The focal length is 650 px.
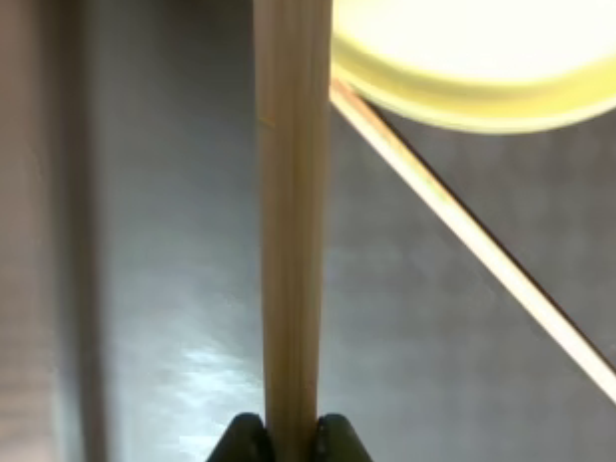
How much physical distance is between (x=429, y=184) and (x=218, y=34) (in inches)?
3.37

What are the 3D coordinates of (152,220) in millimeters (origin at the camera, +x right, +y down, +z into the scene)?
(-51, -4, 209)

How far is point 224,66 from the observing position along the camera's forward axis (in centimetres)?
20.3

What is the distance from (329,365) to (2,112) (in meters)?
0.14

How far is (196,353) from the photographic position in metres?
0.22

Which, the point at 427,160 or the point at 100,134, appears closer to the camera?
the point at 100,134

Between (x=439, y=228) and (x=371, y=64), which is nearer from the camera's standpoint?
(x=371, y=64)

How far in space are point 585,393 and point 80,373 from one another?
0.607ft

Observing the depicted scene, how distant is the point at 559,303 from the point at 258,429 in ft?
0.60

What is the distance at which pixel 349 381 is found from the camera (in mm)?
232

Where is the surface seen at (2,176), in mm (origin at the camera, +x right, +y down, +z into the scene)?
(-96, -17, 199)

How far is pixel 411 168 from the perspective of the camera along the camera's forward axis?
0.723 feet

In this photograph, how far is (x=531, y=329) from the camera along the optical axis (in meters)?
0.24

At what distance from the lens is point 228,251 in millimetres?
215

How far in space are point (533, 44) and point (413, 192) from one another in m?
0.06

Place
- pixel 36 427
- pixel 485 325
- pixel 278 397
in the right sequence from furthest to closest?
pixel 485 325 > pixel 36 427 > pixel 278 397

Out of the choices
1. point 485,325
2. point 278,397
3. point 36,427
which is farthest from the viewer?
point 485,325

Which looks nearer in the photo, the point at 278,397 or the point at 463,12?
the point at 278,397

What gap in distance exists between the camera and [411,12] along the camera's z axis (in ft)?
0.68

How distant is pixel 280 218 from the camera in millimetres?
74

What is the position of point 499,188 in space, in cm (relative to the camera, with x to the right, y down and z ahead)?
(6.6, -1.5, 22.8)

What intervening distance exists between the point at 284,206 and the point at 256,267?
0.15 metres

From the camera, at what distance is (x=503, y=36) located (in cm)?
21.3
